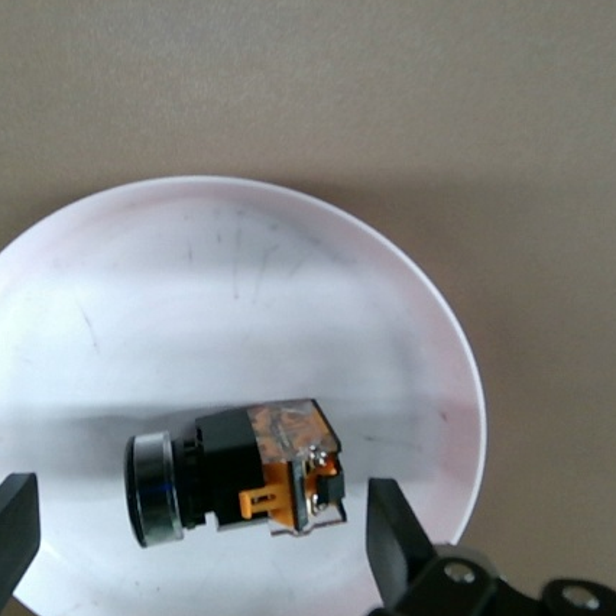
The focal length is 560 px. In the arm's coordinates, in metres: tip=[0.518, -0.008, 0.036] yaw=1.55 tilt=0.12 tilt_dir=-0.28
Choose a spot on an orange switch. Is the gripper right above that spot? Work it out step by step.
Orange switch: at (234, 480)
Going straight down, the gripper lands at: (209, 480)
Gap right in the image ~ 0.008 m
Gap up in the image ~ 0.000 m
Image right, in the arm's axes = (cos(yaw), sin(yaw)) = (cos(1.55), sin(1.55)) = (0.021, 1.000)
Image up, in the arm's axes = (-sin(yaw), cos(yaw)) = (-1.000, 0.021)
Move = gap right * image right + gap up * image up = 0.008 * (0.021, 1.000) + 0.000 * (-1.000, 0.021) = (0.000, 0.008) m
Target = tip + move = (0.518, -0.008) + (0.000, 0.008) = (0.518, 0.000) m
Distance to move = sqrt(0.000**2 + 0.008**2) = 0.008 m
Lined up (within 0.02 m)? 0.008 < 0.02, so yes
